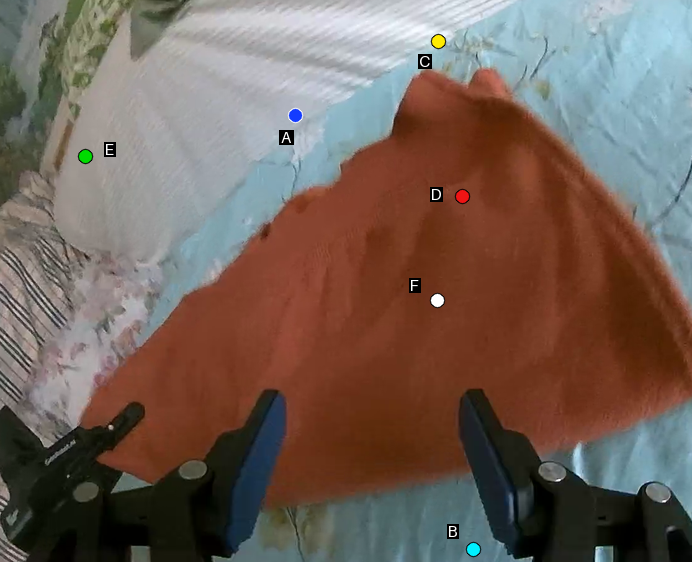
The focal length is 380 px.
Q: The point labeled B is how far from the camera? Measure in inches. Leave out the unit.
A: 4.4
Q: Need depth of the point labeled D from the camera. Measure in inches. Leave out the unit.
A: 8.6
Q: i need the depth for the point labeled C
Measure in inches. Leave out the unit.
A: 15.8
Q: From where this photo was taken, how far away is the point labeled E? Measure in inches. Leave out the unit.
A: 23.2
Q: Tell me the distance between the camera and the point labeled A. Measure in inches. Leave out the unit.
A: 20.0
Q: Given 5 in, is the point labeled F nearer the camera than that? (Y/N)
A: N
